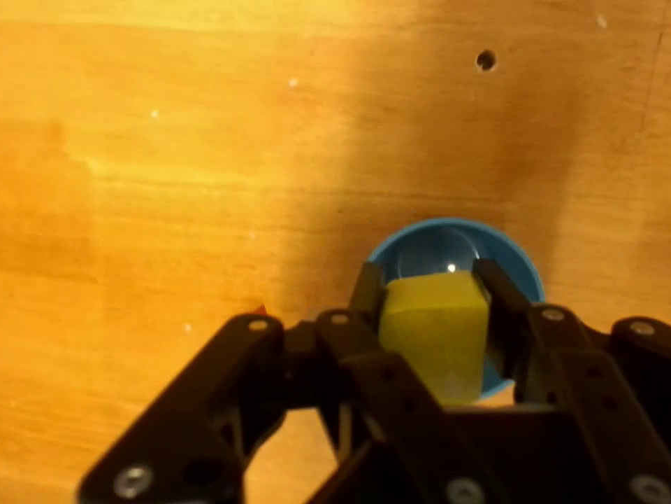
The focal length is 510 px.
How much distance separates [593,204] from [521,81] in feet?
0.252

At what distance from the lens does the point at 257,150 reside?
0.310m

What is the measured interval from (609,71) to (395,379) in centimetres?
24.3

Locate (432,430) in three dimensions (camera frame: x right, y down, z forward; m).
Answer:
(0.015, 0.028, 0.081)

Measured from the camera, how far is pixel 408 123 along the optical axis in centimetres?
29.0

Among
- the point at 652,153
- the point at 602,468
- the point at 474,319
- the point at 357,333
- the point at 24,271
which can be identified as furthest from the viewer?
the point at 24,271

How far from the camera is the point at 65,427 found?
37.2cm

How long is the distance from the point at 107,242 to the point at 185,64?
0.414 feet

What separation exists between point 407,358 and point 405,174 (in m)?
0.167

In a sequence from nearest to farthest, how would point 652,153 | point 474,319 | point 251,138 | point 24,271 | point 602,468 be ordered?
point 602,468, point 474,319, point 652,153, point 251,138, point 24,271

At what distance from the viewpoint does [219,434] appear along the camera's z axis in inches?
3.61

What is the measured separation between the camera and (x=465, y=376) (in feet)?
0.483

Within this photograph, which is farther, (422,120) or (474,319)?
(422,120)

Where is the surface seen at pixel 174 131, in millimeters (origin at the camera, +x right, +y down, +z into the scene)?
(-99, -74, 318)

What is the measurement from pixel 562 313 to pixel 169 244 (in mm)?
261

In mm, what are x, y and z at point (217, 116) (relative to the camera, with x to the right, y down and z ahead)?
(-71, -82, 311)

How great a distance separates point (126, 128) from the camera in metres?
0.323

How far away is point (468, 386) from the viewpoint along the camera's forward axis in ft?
0.485

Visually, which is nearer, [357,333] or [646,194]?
[357,333]

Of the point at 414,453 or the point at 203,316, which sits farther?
the point at 203,316

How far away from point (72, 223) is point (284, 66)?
176 millimetres

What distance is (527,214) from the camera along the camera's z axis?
0.934 ft

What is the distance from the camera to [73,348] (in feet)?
1.181
